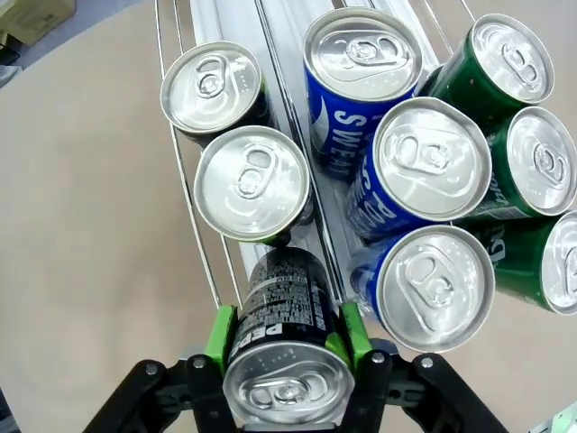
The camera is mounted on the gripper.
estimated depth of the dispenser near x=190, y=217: 27.2cm
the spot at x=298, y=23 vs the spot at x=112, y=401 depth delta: 18.5cm
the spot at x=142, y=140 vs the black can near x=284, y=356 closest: the black can near x=284, y=356
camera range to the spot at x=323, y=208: 25.6cm
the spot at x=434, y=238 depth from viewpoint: 12.0cm
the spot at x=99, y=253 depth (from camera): 27.9cm
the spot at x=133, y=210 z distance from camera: 27.7cm
